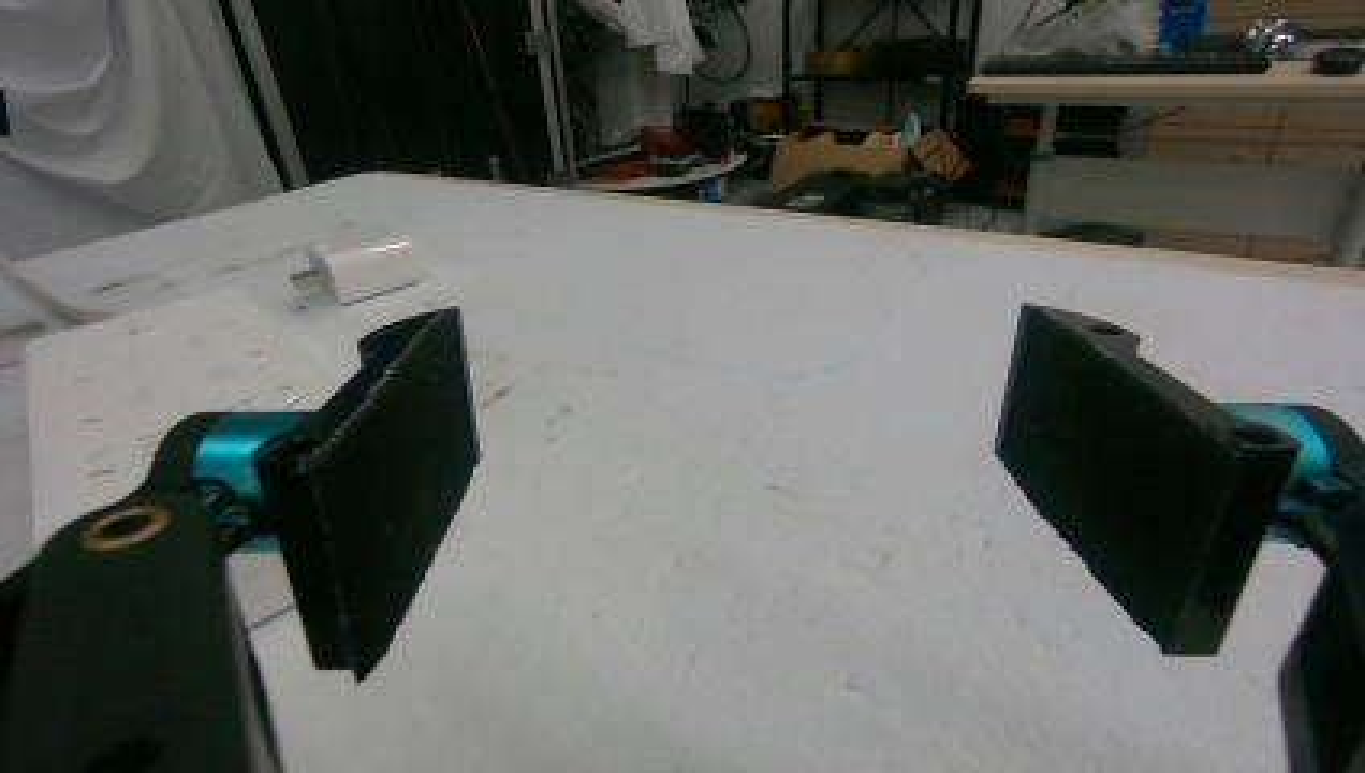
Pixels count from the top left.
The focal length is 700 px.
What does the charger measure lengthwise in inches? -> Around 2.7 inches
If I'm looking through this camera, how far away is the charger in inches? -> Around 15.3 inches
